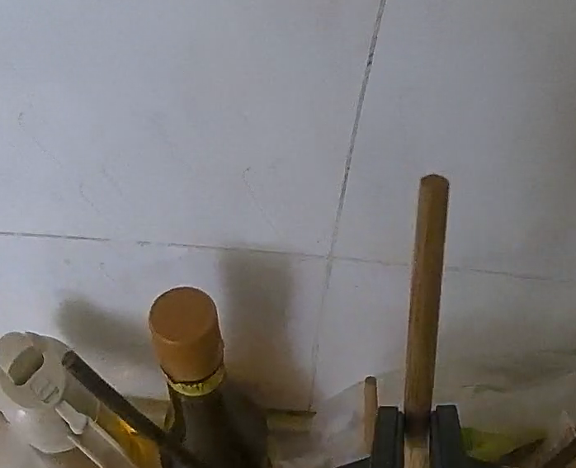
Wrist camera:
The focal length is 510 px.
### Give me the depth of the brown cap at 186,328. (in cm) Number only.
21.4

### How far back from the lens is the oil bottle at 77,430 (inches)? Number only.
9.6

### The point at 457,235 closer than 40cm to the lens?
yes

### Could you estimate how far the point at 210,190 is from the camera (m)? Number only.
0.228

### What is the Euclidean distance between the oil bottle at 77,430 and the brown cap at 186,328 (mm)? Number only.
102

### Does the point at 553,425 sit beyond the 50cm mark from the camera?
no

